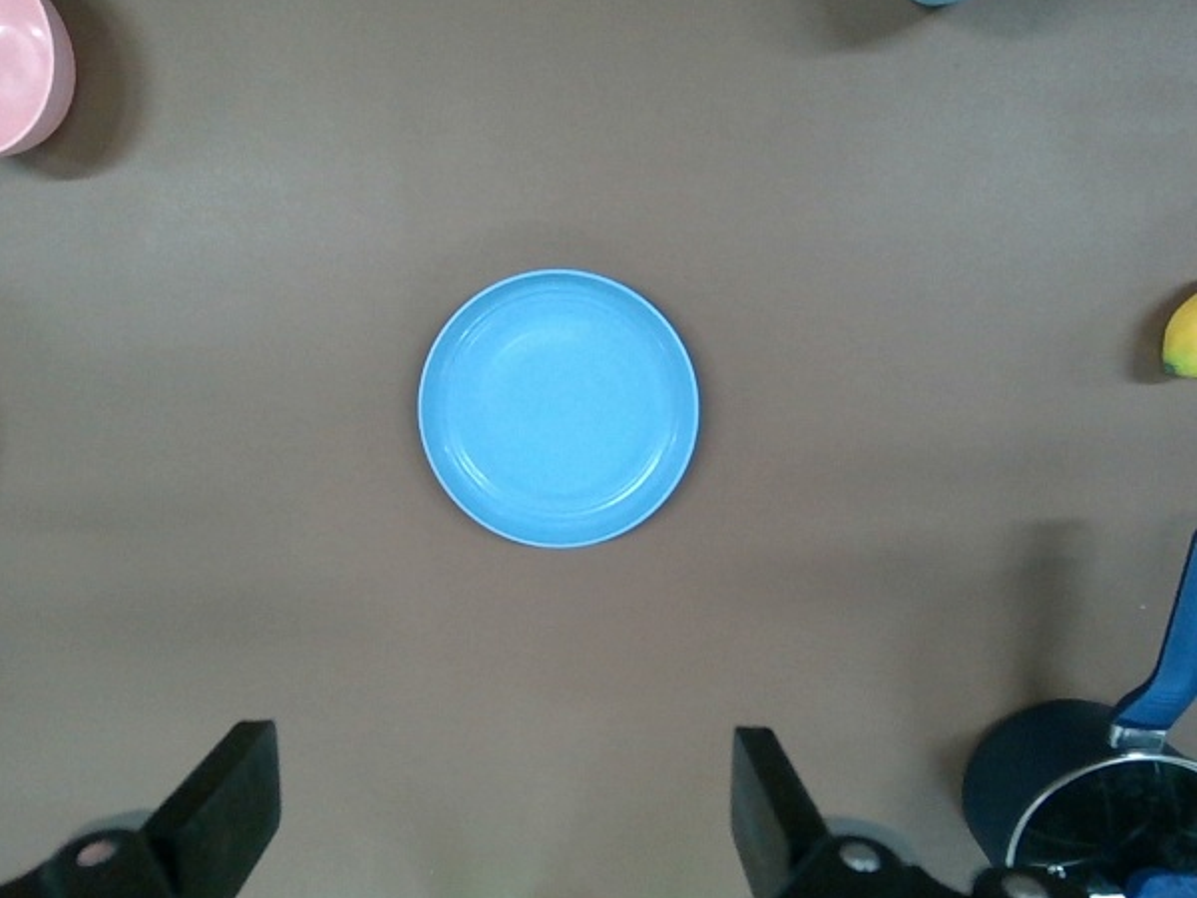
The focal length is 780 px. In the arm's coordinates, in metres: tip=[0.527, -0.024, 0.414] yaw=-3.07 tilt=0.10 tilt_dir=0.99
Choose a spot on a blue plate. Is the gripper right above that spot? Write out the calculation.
Blue plate: at (555, 402)
Going straight down, the gripper lands at: (576, 435)
Gap right in the image ≈ -0.016 m
Gap up in the image ≈ 0.025 m
Image right, in the arm's axes = (cos(yaw), sin(yaw)) = (cos(-3.07), sin(-3.07)) = (-0.997, -0.072)
Image up, in the arm's axes = (-sin(yaw), cos(yaw)) = (0.072, -0.997)
Move = gap right * image right + gap up * image up = -0.016 * (-0.997, -0.072) + 0.025 * (0.072, -0.997) = (0.018, -0.024) m
Goal = tip + move = (0.527, -0.024) + (0.018, -0.024) = (0.545, -0.048) m
Distance to move = sqrt(0.018^2 + (-0.024)^2) = 0.030 m
Lined up (within 0.02 m)? 0.030 >= 0.02, so no
